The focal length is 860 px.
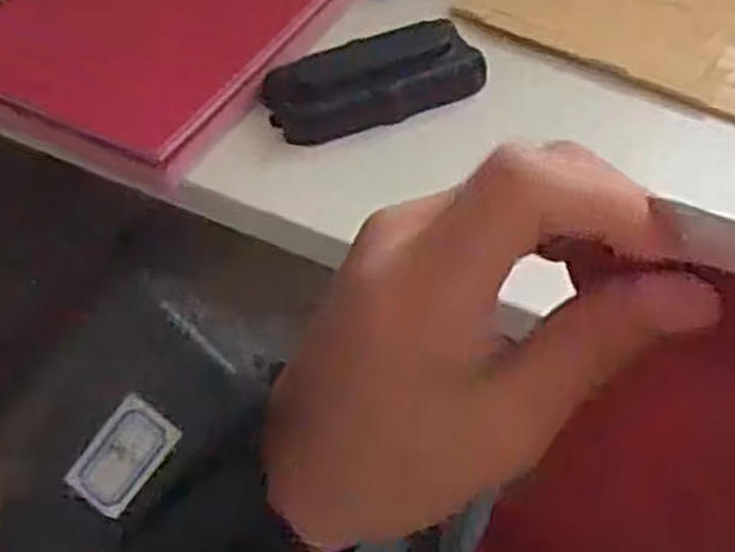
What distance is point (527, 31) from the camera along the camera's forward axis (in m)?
0.46

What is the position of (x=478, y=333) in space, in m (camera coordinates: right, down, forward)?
(0.022, 0.010, 0.180)

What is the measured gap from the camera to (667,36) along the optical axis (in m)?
0.45

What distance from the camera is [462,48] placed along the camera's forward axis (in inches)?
17.13

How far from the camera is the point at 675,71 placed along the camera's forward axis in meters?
0.44

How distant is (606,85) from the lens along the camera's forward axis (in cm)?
44.0

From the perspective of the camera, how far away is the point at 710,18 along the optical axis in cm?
45.3

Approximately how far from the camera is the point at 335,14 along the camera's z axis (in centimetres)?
47.2

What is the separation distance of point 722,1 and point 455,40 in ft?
0.48

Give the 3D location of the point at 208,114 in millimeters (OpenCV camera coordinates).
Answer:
(-79, -81, 415)

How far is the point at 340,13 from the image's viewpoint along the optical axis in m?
0.47

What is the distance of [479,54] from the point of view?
43.8 cm

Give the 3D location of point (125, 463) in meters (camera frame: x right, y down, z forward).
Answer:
(-0.052, 0.039, 0.185)
